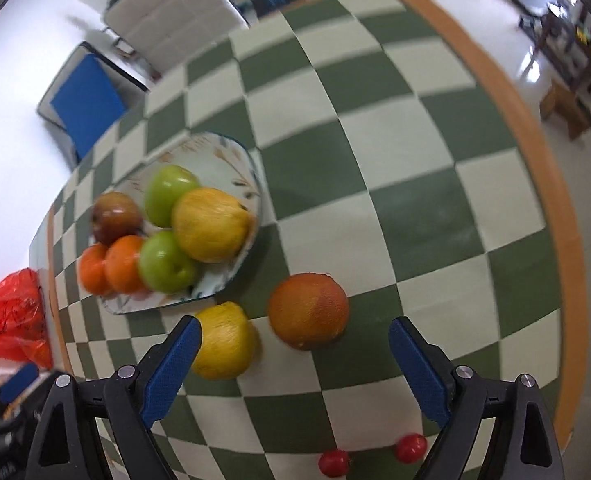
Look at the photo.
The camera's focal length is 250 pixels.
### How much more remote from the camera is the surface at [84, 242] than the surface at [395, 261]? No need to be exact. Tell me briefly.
Approximately 143mm.

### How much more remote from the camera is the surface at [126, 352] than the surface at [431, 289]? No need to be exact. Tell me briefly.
Approximately 96mm.

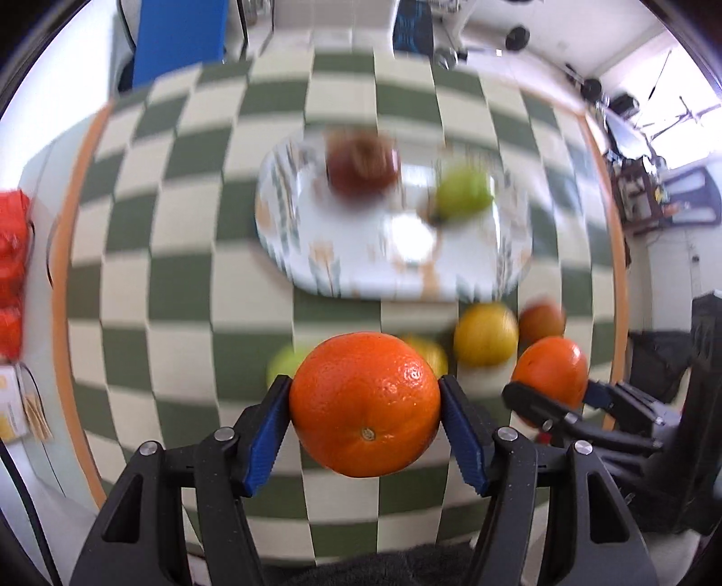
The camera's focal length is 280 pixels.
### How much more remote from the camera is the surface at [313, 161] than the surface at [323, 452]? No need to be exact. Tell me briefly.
Approximately 135mm.

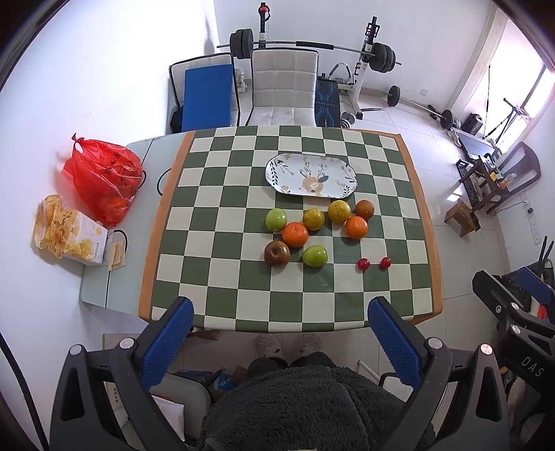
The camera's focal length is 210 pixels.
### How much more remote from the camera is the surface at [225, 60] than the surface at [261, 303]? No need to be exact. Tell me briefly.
Approximately 389mm.

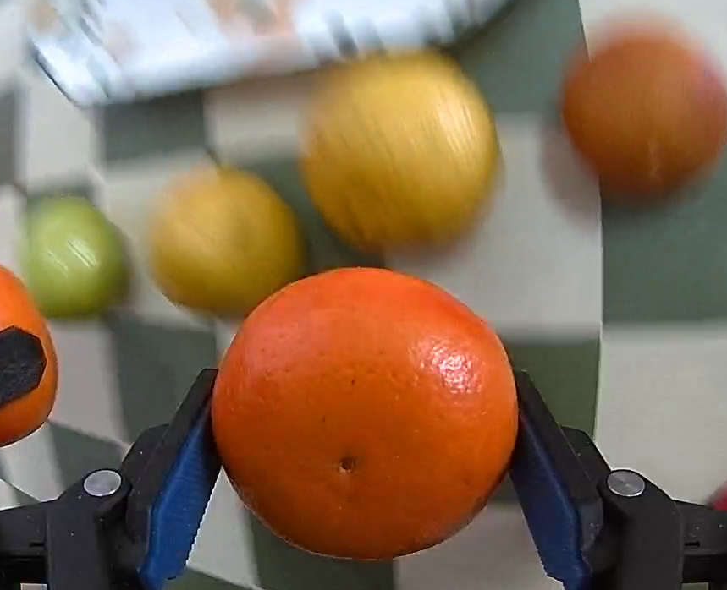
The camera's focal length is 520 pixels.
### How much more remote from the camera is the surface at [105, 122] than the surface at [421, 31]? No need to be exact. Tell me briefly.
Approximately 86mm.

